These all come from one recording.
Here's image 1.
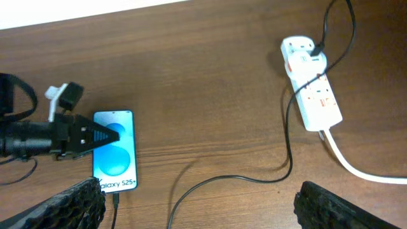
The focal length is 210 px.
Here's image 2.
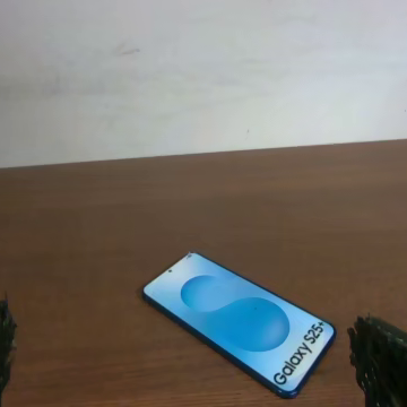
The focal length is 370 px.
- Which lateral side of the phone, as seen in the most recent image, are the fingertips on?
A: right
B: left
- B
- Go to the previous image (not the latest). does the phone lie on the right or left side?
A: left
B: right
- A
